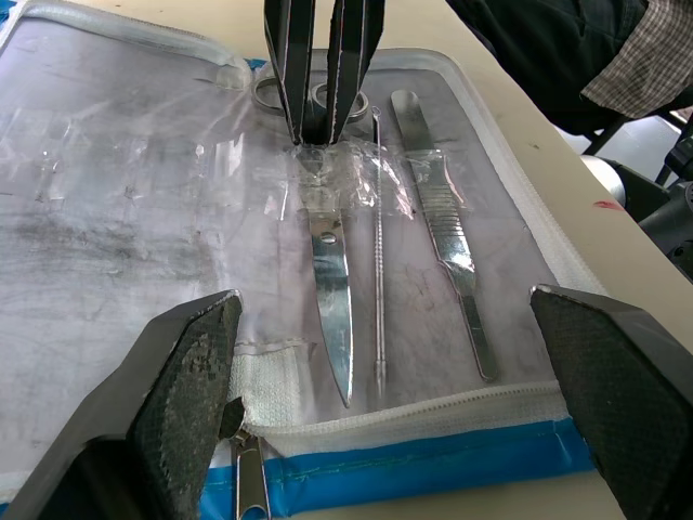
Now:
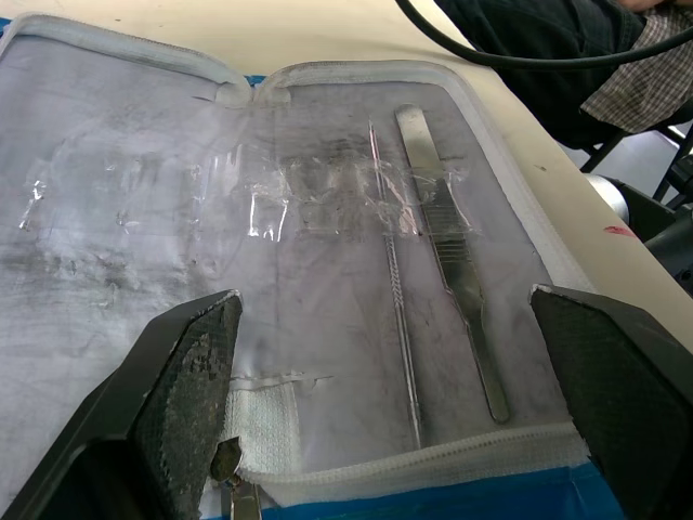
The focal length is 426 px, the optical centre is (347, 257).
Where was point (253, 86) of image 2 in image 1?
[254, 69]
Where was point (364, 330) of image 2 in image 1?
[361, 299]
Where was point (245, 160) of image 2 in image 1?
[247, 143]
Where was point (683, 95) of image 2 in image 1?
[685, 80]
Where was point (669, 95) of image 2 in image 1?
[671, 80]
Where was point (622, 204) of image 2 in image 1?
[617, 187]
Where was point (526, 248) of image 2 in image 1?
[517, 223]
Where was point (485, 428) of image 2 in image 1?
[474, 385]
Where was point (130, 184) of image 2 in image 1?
[136, 162]
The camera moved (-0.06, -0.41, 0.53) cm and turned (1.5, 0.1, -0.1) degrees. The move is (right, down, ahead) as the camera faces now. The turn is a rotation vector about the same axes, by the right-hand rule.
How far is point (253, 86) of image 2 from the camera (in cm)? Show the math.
Match in image 1: (254, 69)
Lens distortion: small
Corrected for the turn = (254, 69) rotated by (-1.5, -0.1, 0.1) degrees = (255, 82)
Parallax in y = 82 - 86 = -4 px, too small to triangulate
Depth by eye ~ 16.2 cm
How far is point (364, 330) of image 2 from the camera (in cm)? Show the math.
Match in image 1: (361, 299)
Lens distortion: small
Corrected for the turn = (361, 299) rotated by (-1.5, -0.1, 0.1) degrees = (360, 310)
Parallax in y = 310 - 330 = -20 px
Pixels from centre = 310 - 257 = 53 px
Depth = (focal length * move down - pixels from centre * move ahead) / parallax = (426 * (-0.41) - 53 * 0.53) / (-20) = (-174.66 - 28.09) / (-20) = -202.75 / (-20) = 10.1 cm
